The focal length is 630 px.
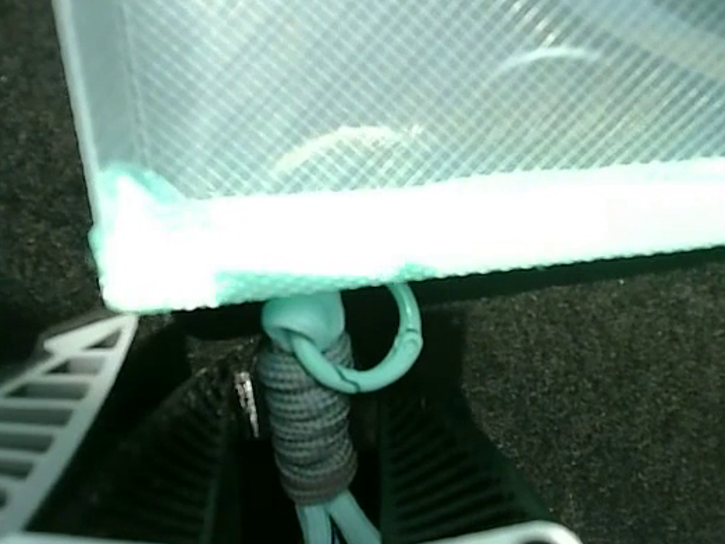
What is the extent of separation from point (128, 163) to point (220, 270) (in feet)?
0.097

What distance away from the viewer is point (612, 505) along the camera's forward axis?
0.141m

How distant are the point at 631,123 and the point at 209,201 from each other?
90 millimetres

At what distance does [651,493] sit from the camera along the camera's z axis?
141 millimetres

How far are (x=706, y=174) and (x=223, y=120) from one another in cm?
9.8

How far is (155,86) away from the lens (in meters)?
0.124

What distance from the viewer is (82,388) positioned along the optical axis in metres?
0.100

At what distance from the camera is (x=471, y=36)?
0.421 feet

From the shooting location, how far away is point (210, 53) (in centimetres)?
12.2

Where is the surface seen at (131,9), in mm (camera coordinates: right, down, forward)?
(-44, -51, 119)

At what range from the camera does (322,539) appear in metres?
0.144

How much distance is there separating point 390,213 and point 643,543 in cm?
9.2

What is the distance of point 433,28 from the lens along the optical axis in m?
0.127

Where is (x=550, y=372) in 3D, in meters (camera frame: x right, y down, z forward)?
(0.038, 0.020, 0.130)

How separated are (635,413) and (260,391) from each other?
3.11 inches

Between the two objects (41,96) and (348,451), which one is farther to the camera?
(348,451)

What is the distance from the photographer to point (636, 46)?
5.27 inches

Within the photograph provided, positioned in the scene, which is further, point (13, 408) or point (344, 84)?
point (344, 84)

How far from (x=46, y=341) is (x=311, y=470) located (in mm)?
61

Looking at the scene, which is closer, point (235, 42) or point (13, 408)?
point (13, 408)

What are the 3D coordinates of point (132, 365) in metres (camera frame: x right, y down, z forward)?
(-0.052, 0.021, 0.142)
